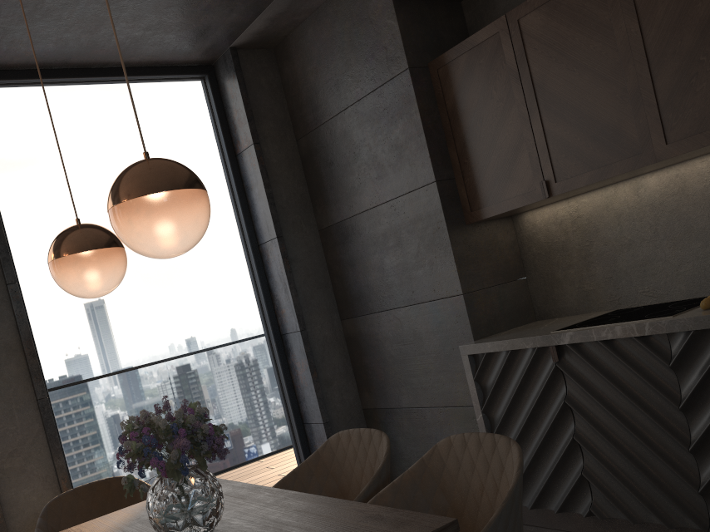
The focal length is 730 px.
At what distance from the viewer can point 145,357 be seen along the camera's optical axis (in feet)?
14.2

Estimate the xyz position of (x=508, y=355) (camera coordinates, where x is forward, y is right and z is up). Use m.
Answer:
(3.47, 0.73, -0.43)

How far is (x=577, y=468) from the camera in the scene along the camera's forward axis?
10.8 ft

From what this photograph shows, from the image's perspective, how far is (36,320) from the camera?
402cm

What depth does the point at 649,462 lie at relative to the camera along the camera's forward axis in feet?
9.73

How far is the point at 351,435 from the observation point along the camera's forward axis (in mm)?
2742

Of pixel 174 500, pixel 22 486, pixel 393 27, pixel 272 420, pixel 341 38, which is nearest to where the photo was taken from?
pixel 174 500

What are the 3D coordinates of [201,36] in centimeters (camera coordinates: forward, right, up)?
(440, -89, 132)

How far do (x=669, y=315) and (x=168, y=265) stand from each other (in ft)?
9.45

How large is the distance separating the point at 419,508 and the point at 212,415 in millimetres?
2501

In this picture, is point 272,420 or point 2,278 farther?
point 272,420

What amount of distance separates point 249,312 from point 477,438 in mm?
2800

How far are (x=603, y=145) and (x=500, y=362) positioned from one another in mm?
1104

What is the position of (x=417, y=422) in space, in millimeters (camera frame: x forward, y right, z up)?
(4310, 374, -933)

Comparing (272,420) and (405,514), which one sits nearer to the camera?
(405,514)

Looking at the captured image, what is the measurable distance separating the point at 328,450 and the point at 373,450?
26cm

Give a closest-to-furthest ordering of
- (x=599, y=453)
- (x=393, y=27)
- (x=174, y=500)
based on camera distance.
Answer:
(x=174, y=500) < (x=599, y=453) < (x=393, y=27)

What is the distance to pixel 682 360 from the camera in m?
2.77

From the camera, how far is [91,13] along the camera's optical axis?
12.4 ft

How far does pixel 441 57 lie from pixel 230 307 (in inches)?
77.9

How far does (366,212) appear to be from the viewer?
14.3 feet

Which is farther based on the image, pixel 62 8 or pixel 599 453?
pixel 62 8

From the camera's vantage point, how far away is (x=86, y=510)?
115 inches
